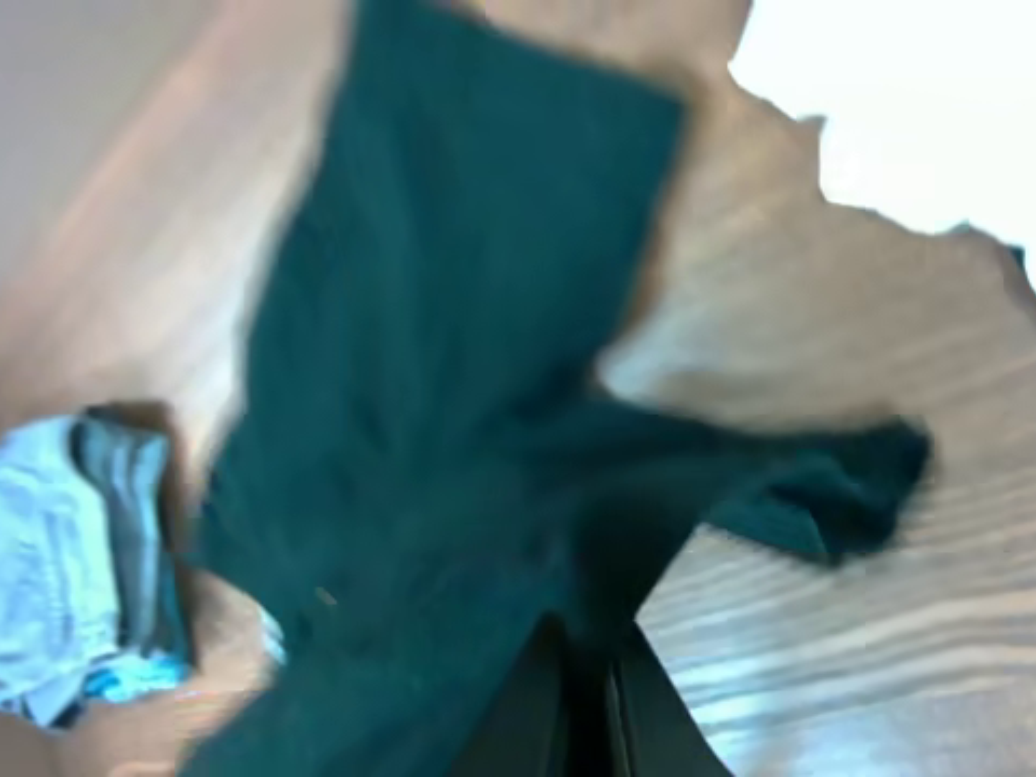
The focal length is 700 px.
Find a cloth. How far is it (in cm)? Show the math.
Location: (78, 633)
Edges: (57, 417), (86, 698)
Span in the image = sqrt((86 - 57)^2 + (698 - 417)^2) = 282 px
Actual span ≈ 26.4 cm
Depth = focal length * actual span / span in the image = 700 * 26.4 / 282 = 65.5 cm
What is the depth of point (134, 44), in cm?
56.3
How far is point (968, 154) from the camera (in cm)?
32.6
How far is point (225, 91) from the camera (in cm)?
57.6
